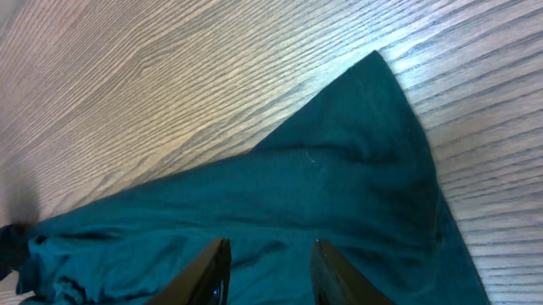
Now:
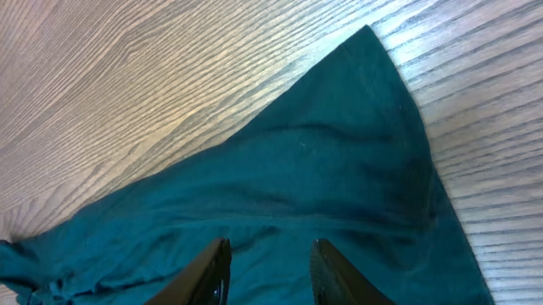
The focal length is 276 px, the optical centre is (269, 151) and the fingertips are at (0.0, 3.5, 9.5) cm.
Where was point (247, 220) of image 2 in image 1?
[253, 231]
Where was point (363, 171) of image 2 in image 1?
[372, 191]
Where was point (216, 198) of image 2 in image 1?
[223, 207]
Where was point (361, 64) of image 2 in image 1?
[369, 87]
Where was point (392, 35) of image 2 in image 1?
[399, 60]
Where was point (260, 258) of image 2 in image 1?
[265, 273]
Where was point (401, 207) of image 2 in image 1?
[407, 228]
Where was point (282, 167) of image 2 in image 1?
[289, 184]
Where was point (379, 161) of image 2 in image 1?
[386, 181]
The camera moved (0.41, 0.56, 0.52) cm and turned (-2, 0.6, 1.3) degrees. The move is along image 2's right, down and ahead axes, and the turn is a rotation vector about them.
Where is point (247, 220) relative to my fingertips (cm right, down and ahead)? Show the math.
In image 1: (253, 231)
Lens distortion: small
Corrected for the turn = (253, 231) rotated by (2, -0.6, -1.3) degrees = (252, 221)
Disparity in x = 252 - 247 = 5 px, too small to triangulate
Depth by eye ≈ 23.4 cm
Right of the camera = (x - centre x) × depth / focal length = (247 - 269) × 23.4 / 276 = -1.9 cm
Down from the camera = (y - centre y) × depth / focal length = (220 - 151) × 23.4 / 276 = 5.8 cm
From the fingertips = (right, down, depth) - fingertips = (-1.9, 5.8, 23.4) - (0.0, 3.5, 9.5) = (-1.9, 2.3, 13.9) cm
Is that point where the fingertips would close? no
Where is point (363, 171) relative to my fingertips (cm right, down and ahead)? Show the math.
In image 1: (372, 191)
Lens distortion: small
Corrected for the turn = (372, 191) rotated by (2, -0.6, -1.3) degrees = (369, 179)
Disparity in y = 179 - 171 = 8 px, too small to triangulate
Depth by eye ≈ 19.1 cm
Right of the camera = (x - centre x) × depth / focal length = (363 - 269) × 19.1 / 276 = 6.5 cm
Down from the camera = (y - centre y) × depth / focal length = (171 - 151) × 19.1 / 276 = 1.4 cm
From the fingertips = (right, down, depth) - fingertips = (6.5, 1.4, 19.1) - (0.0, 3.5, 9.5) = (6.5, -2.1, 9.6) cm
Is that point where the fingertips would close? no
